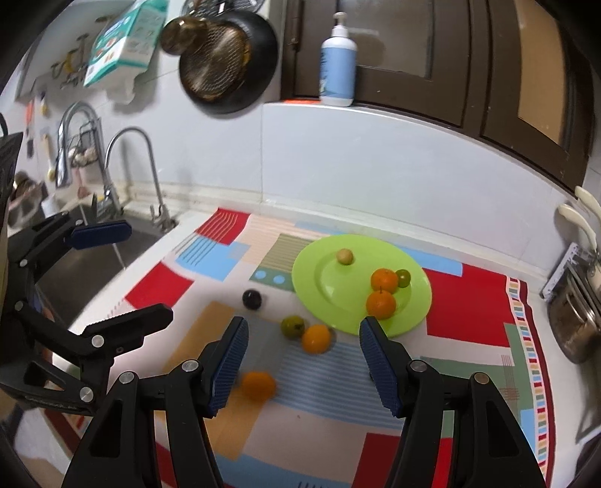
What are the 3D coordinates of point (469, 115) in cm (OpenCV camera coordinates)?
(31.1, -26.8, 28.7)

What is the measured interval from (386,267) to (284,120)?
0.31 metres

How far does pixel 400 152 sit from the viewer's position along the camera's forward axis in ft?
1.08

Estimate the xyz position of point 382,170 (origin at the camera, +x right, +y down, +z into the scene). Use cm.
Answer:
(13.4, -15.1, 36.0)

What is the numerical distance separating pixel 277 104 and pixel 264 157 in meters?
0.11

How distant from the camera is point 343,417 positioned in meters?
0.20

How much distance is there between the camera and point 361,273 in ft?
1.21

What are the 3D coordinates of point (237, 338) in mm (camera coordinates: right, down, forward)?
(-32, 39, 104)

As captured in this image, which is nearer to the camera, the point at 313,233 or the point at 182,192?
the point at 313,233

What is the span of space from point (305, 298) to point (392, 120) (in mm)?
308

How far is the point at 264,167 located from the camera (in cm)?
42.6

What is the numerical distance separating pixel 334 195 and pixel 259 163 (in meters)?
0.16

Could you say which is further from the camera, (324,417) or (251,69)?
(251,69)

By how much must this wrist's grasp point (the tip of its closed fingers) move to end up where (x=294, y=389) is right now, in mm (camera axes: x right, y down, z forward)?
(-11, 105, 91)

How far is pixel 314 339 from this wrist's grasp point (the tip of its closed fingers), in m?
0.13

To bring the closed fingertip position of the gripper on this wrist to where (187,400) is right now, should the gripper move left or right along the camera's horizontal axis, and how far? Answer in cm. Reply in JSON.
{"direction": "left", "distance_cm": 3.8}

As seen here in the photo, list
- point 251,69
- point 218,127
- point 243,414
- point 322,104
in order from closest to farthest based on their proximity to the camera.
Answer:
point 243,414 < point 251,69 < point 322,104 < point 218,127

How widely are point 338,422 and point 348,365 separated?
0.236 feet

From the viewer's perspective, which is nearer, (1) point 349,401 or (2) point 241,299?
(1) point 349,401

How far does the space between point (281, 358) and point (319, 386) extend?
0.06 m

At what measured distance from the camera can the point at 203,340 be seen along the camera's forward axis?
0.26 meters

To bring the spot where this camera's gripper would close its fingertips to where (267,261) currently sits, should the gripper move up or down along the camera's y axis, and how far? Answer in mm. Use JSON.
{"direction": "up", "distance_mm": 32}

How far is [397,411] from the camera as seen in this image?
61mm

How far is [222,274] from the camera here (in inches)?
13.88

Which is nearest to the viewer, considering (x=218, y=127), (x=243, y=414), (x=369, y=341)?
(x=369, y=341)

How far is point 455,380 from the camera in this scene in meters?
0.07

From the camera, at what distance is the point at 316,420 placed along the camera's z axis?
0.19 m
